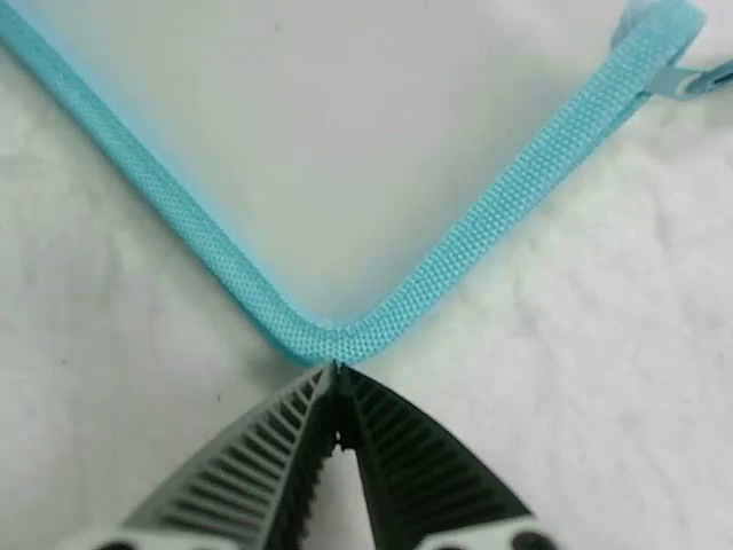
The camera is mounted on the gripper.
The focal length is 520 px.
**Question:** what depth is pixel [491, 197] at
Measure in millimeters.
**Answer:** 134 millimeters

**Question:** So how far is pixel [491, 197] from pixel [640, 500] (millimeters)?
**Answer:** 87 millimeters

**Question:** depth from camera for pixel [202, 525]
Measure in millimeters.
**Answer:** 82 millimeters

**Question:** How far away from the viewer does pixel [609, 93] sit (millimeters)?
**Answer:** 131 millimeters

**Question:** How far away from the viewer does pixel [640, 500] sit (millimeters)?
**Answer:** 133 millimeters

**Question:** Depth to pixel [378, 22], please. Measure in millimeters.
**Answer:** 172 millimeters

**Question:** Distance of pixel [473, 518] from the lens (millimeters)?
**Answer:** 82 millimeters

